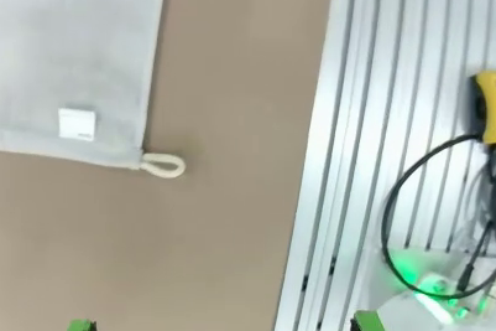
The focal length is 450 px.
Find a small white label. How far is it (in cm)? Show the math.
Location: (78, 123)
Opposite edges: (75, 140), (77, 109)
Span in the image = √((77 − 75)² + (140 − 109)²) = 31 px
True span ≈ 2.6 cm
Distance = focal length × true span / span in the image = 450 × 2.6 / 31 = 37.7 cm
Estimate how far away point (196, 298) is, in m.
0.397
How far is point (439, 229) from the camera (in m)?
0.518
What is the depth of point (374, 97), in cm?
47.7
